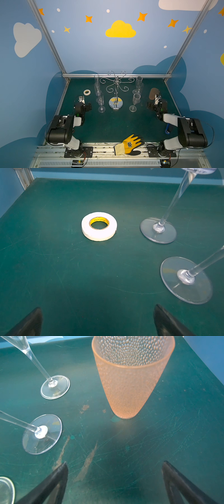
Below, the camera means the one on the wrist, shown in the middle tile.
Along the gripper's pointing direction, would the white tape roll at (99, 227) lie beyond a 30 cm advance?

Nope

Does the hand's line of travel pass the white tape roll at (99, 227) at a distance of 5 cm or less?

Yep

